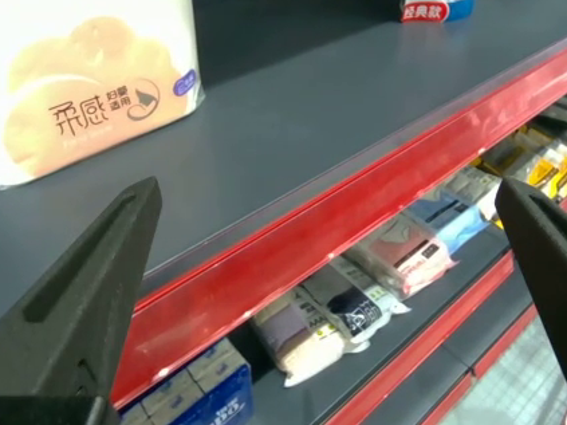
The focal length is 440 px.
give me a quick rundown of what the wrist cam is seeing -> The camera is looking at dark grey store shelves with red front edges, tilted in the frame, with a dark gripper finger on each side. The upper shelf holds a peach and white pack at the left and part of a red, white and blue item at the top right, with a lot of empty space between them. The shelf below has a row of plastic-wrapped packs and some blue and white packaging, and a light tiled floor shows at the lower right.
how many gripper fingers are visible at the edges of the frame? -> Two
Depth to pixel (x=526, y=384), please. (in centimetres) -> about 111 cm
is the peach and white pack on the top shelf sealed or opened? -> Looks sealed
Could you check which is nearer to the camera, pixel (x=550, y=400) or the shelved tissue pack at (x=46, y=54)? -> the shelved tissue pack at (x=46, y=54)
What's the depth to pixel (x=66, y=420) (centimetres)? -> about 6 cm
